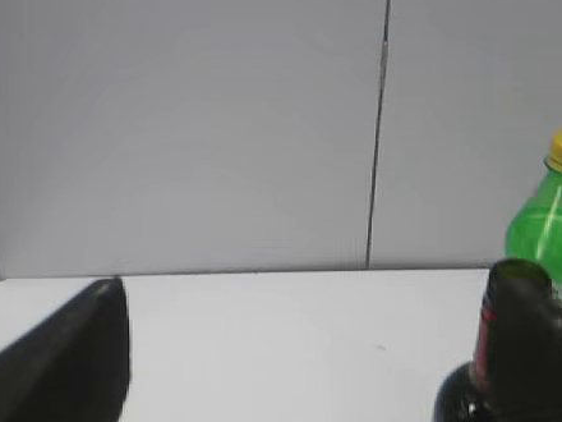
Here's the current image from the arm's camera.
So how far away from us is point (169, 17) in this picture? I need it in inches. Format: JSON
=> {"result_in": 19.8}
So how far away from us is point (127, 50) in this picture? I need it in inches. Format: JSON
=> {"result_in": 20.3}
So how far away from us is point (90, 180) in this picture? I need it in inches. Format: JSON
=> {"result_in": 22.9}
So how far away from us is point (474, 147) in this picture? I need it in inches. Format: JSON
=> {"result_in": 22.9}
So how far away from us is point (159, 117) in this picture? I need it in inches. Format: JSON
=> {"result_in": 21.7}
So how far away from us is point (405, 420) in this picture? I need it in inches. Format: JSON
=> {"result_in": 19.4}
